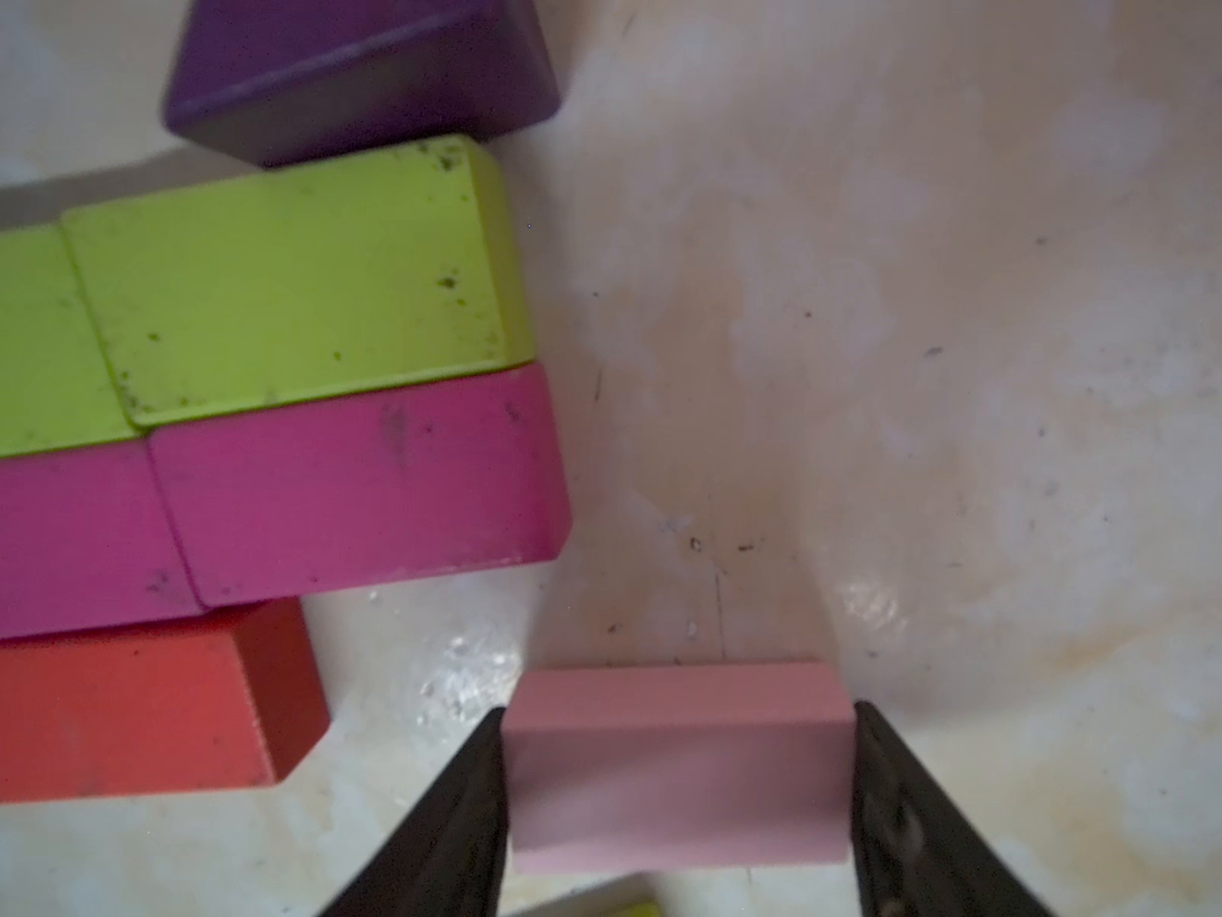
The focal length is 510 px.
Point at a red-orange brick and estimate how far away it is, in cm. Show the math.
Location: (125, 707)
Edge pixels: (114, 629), (139, 796)
Span in the image = √((139 − 114)² + (796 − 629)²) = 169 px
True span ≈ 3.0 cm
Depth = focal length × true span ÷ span in the image = 510 × 3.0 ÷ 169 = 9.1 cm
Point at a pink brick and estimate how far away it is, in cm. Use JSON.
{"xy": [676, 785], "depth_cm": 8.6}
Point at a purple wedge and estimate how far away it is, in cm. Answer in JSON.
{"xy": [361, 70], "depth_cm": 5.7}
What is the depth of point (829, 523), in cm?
9.6
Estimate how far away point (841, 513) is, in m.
0.096
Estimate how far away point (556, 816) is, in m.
0.087
